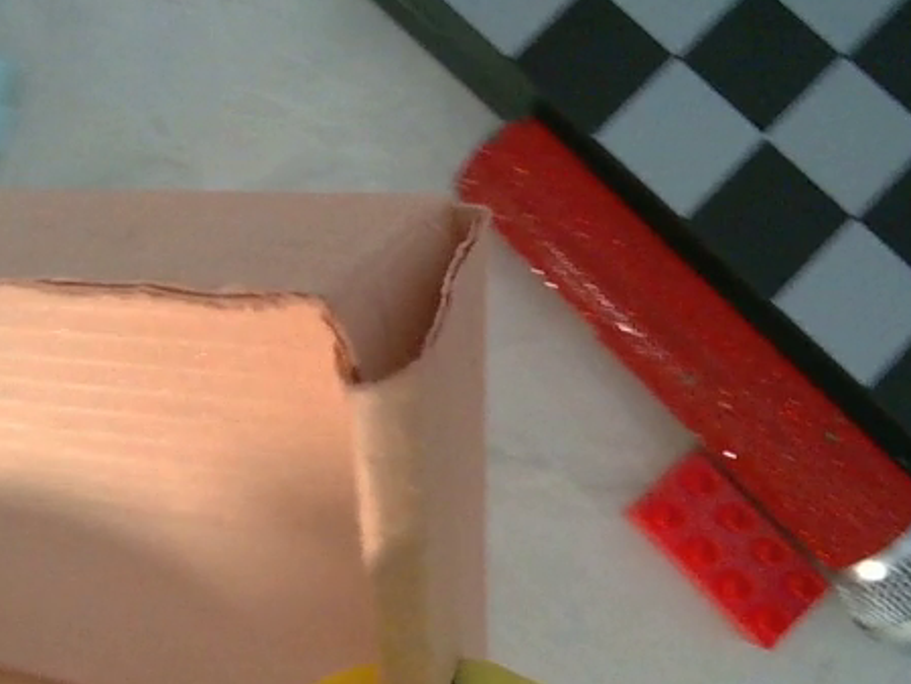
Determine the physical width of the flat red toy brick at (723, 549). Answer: The flat red toy brick at (723, 549) measures 3.2 centimeters across.
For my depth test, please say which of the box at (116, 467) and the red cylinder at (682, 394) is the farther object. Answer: Of the pair the box at (116, 467) and the red cylinder at (682, 394), the one farther out is the red cylinder.
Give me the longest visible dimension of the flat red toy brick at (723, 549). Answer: Taking its longest dimension, the flat red toy brick at (723, 549) measures about 6.3 centimeters.
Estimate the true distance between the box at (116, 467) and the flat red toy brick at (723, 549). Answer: In the real scene, the box at (116, 467) and the flat red toy brick at (723, 549) are separated by 20.7 centimeters, point to point.
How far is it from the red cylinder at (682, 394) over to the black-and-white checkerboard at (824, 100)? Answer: distance from the red cylinder at (682, 394) to the black-and-white checkerboard at (824, 100) is roughly 11.0 centimeters
